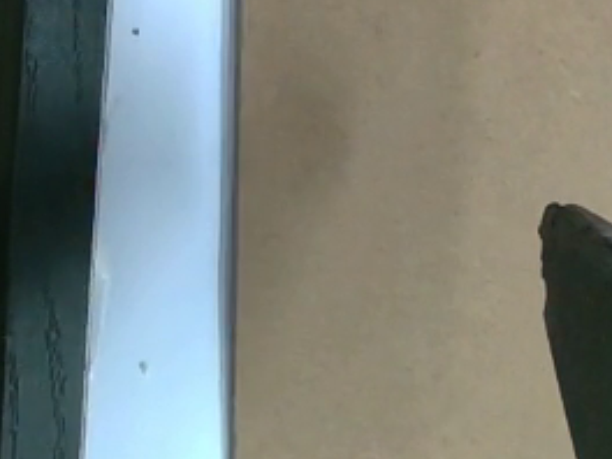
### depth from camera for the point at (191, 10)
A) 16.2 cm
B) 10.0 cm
A

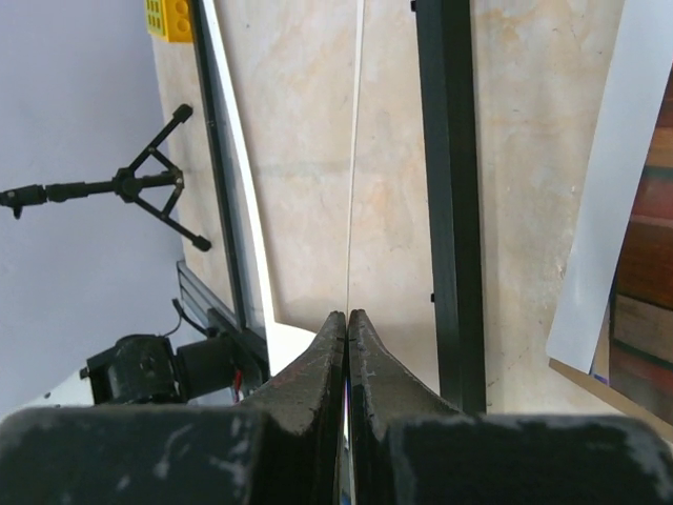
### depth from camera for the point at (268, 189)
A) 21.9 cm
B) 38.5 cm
B

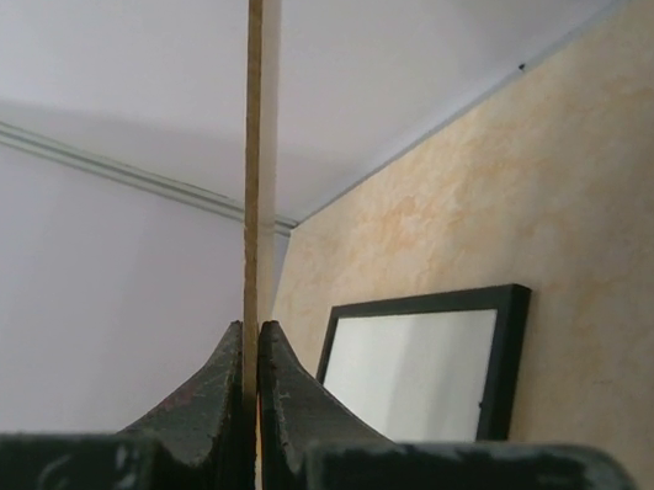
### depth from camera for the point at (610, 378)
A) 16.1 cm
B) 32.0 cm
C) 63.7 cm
B

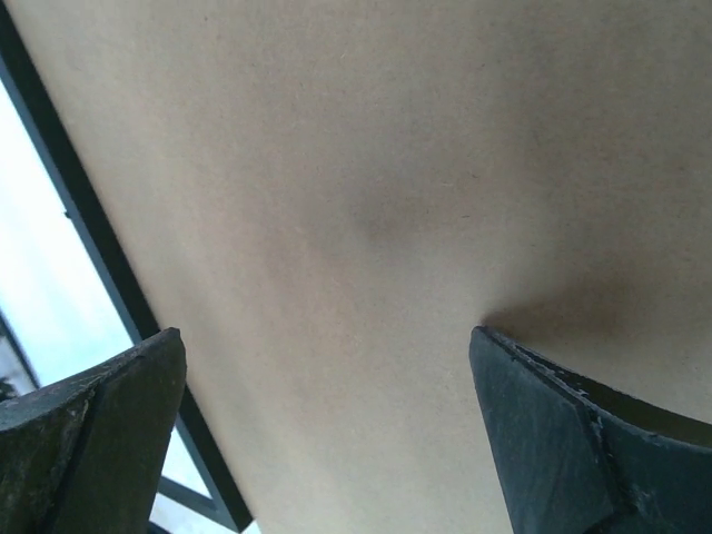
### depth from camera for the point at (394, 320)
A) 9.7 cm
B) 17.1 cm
B

